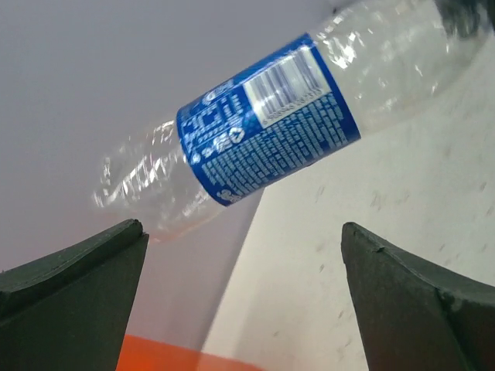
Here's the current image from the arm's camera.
Would the bottle at (362, 71) be left of centre in a horizontally flipped copy of this image? Answer: yes
In the camera image, if the gripper moves a little to the right, is it moving away from or toward the bottle at (362, 71)? Answer: toward
Hit the orange bin at (146, 355) sideways toward the nearest side edge of the frame. Which way is that, right or left? Answer: left
